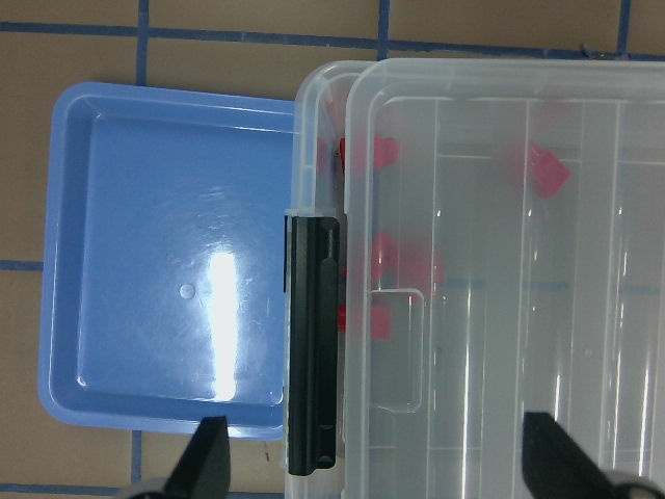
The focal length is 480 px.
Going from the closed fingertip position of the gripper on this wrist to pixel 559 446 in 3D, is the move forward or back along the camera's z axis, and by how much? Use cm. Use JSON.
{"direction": "back", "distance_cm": 3.7}

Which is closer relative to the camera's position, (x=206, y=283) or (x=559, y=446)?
(x=559, y=446)

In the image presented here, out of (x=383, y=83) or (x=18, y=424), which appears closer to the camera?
(x=383, y=83)

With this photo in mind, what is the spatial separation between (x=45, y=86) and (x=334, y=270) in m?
0.37

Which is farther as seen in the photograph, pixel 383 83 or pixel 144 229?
pixel 144 229

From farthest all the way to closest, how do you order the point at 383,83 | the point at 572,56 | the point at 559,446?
the point at 572,56 → the point at 383,83 → the point at 559,446

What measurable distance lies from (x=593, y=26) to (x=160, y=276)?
1.654 feet

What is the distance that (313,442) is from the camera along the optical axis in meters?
0.32

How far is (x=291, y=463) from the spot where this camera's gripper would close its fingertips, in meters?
0.19

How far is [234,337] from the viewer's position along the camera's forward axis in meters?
0.49

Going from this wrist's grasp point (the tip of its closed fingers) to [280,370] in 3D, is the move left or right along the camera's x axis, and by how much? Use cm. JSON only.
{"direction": "left", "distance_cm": 6.9}

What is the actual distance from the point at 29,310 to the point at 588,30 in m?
0.63

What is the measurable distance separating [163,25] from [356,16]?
0.625 feet

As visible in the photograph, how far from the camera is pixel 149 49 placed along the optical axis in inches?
18.67

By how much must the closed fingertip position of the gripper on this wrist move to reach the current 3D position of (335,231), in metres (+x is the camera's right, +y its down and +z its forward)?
(-0.013, -0.071, 0.157)

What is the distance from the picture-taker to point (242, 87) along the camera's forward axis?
479 millimetres

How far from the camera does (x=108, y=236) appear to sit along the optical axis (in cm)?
48.5

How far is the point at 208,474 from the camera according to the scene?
0.12 metres

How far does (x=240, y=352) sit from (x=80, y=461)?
0.670ft

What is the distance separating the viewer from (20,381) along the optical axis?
493 millimetres

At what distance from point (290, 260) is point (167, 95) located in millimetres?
238

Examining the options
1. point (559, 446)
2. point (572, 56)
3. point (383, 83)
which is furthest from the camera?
point (572, 56)

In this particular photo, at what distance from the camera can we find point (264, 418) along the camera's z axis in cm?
48.6

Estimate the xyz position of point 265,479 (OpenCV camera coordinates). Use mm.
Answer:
(-73, 240, 506)

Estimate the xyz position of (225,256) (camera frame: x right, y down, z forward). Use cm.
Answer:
(-11.1, 0.5, 48.8)

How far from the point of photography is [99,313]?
48.9cm

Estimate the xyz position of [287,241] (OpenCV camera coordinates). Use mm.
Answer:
(-32, -6, 319)
